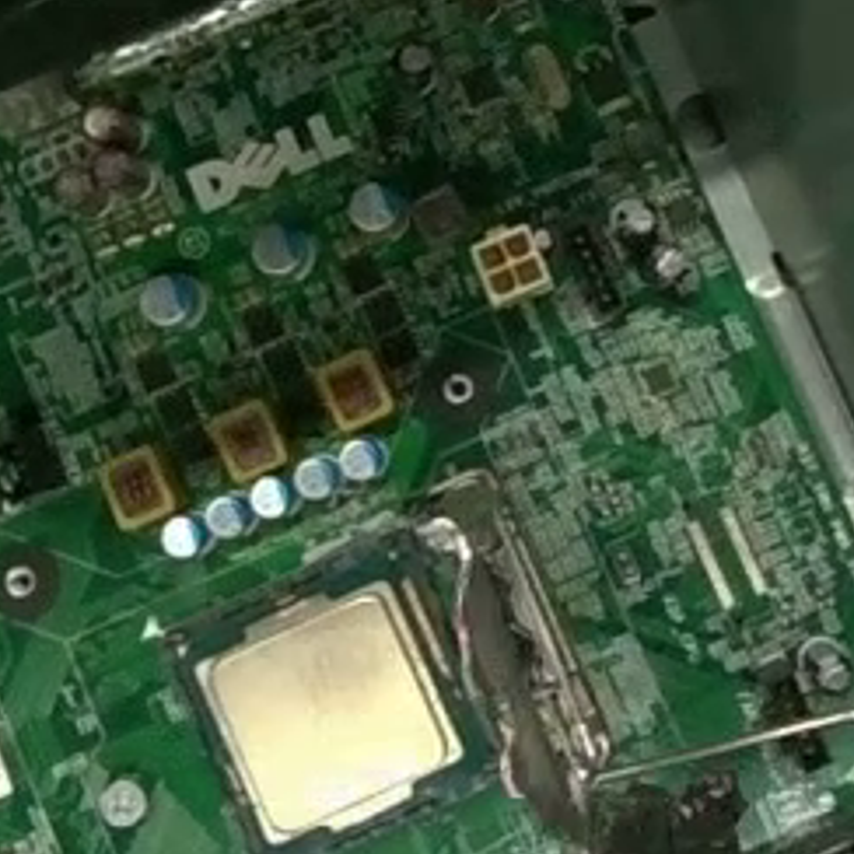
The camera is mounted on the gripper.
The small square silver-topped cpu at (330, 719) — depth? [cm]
Looks like 21.2 cm.
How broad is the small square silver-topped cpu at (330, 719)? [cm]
The small square silver-topped cpu at (330, 719): about 3.3 cm.
